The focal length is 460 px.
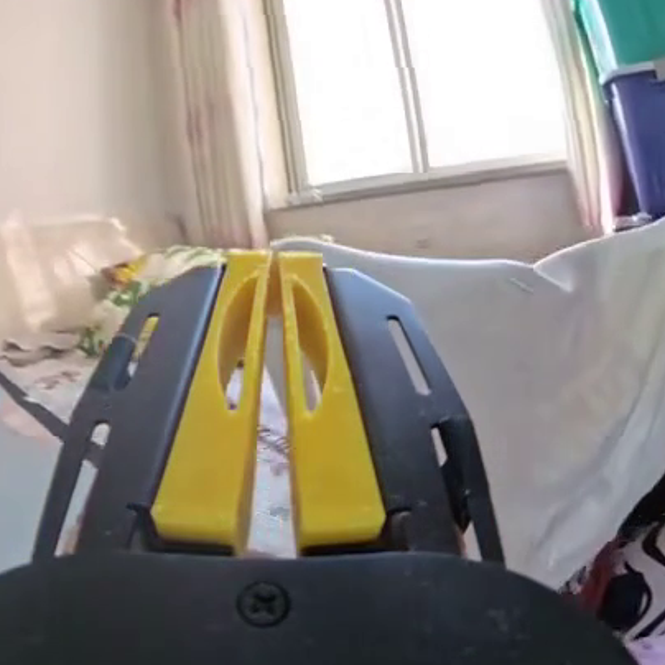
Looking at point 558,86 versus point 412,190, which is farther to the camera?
point 412,190

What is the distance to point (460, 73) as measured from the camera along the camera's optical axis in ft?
6.519

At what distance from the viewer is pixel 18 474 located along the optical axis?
95.1 centimetres

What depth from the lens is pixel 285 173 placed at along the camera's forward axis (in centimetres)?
274.1

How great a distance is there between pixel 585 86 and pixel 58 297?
9.305 feet

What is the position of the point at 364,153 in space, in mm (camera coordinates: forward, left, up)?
(2471, -197, 995)

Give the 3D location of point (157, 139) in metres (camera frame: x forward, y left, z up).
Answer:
(2.923, 1.248, 1.356)

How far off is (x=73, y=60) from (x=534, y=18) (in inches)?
108.98

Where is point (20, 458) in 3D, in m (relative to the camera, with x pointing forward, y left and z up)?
(1.038, 0.805, -0.371)

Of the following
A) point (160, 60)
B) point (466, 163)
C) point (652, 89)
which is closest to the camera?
point (652, 89)

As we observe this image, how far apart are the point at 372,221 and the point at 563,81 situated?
3.767 feet

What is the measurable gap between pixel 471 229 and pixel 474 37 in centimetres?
95.0

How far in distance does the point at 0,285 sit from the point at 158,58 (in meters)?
1.934

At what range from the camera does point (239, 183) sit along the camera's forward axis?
8.211 feet

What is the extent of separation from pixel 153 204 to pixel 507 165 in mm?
2344

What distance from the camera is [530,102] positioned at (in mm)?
1846

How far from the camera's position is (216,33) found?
2294mm

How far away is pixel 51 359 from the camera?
1.990 m

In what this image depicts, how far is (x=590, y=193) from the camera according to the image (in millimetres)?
1524

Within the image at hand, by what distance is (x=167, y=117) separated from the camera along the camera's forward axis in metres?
2.776

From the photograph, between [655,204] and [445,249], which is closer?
[655,204]

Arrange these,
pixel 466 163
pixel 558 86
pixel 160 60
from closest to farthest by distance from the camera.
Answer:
pixel 558 86, pixel 466 163, pixel 160 60
